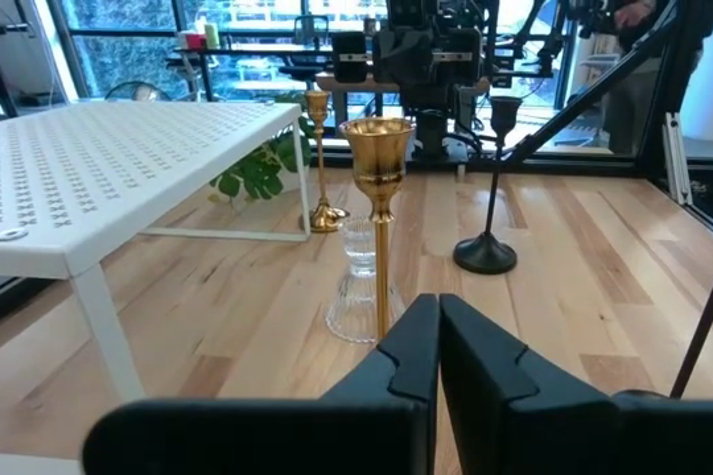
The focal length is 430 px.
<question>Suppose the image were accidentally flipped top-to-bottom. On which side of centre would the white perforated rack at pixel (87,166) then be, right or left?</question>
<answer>Left</answer>
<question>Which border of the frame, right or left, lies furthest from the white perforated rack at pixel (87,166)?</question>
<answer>Right</answer>
